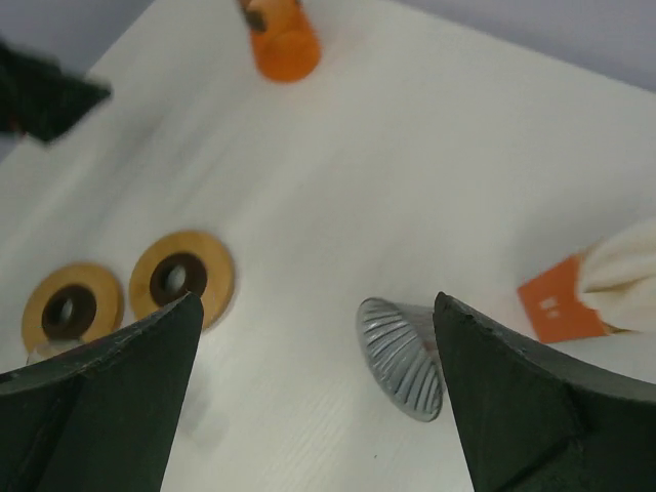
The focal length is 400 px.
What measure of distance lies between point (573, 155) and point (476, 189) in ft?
0.348

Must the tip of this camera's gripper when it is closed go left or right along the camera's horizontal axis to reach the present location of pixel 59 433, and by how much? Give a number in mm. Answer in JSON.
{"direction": "left", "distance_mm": 42}

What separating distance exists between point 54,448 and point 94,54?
0.760m

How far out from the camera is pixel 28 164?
54.5 centimetres

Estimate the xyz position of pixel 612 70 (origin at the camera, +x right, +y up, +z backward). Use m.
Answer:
(0.313, 0.197, -0.436)

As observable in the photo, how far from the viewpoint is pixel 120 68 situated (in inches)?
22.66

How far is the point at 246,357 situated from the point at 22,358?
10.53 inches

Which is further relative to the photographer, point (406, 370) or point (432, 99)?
point (432, 99)

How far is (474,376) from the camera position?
109mm

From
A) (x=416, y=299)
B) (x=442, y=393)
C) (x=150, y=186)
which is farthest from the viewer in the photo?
(x=150, y=186)

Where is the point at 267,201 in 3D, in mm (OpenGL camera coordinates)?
(-70, 55, -461)

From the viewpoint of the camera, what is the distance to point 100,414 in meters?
0.080

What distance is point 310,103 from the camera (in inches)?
19.51

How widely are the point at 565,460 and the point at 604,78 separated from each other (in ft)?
1.654

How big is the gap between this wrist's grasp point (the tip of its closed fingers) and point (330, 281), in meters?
0.268

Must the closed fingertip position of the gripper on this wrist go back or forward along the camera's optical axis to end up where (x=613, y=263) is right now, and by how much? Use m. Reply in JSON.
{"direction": "forward", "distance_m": 0.100}

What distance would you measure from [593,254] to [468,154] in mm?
213

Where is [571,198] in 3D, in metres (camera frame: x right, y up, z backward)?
(0.245, 0.051, -0.400)

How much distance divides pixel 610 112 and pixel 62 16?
0.742 meters

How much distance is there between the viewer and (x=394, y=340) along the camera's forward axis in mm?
386

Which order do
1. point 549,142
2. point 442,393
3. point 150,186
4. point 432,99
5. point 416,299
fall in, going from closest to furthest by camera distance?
point 442,393 < point 416,299 < point 549,142 < point 432,99 < point 150,186

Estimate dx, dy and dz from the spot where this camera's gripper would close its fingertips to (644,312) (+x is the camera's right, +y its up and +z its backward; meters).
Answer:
(0.195, -0.018, -0.091)

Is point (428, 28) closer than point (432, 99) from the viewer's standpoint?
No

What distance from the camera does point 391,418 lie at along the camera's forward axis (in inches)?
14.33

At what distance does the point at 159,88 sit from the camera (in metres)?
0.548

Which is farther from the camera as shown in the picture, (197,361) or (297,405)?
(197,361)

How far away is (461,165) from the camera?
0.433m
